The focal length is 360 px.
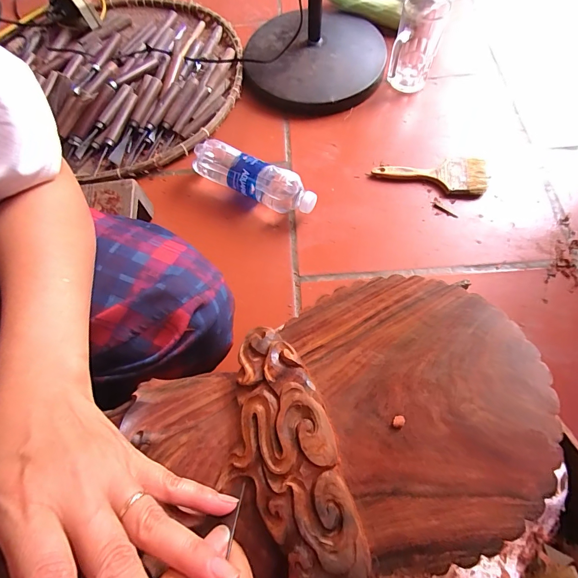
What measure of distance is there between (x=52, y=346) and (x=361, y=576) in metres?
0.22

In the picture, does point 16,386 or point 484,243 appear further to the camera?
point 484,243

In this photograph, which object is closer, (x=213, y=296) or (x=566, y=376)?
(x=213, y=296)

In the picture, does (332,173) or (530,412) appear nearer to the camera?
(530,412)

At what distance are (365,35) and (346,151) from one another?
0.842ft

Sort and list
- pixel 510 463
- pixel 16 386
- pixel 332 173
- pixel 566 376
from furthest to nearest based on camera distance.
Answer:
pixel 332 173, pixel 566 376, pixel 16 386, pixel 510 463

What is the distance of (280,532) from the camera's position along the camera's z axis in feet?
0.64

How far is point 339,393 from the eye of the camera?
229 millimetres

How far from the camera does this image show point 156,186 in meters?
0.62

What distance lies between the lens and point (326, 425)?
209mm

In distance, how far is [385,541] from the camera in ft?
0.60

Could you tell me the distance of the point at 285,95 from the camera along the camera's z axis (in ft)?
2.11

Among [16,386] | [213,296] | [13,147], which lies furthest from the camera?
[213,296]

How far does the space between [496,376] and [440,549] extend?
0.317ft

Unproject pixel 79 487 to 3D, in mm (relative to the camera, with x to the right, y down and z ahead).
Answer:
(-96, 91, 164)

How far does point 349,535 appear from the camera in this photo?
18.3cm

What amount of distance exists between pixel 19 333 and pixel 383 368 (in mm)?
235

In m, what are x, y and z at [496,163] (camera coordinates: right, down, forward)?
(0.337, -0.204, 0.580)

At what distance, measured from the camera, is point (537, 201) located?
0.57 metres

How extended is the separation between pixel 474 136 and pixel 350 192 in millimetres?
233

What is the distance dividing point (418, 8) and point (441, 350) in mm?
760

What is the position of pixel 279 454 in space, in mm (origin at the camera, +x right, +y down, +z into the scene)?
(-6, 96, 209)

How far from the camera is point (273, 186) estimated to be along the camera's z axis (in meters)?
0.55
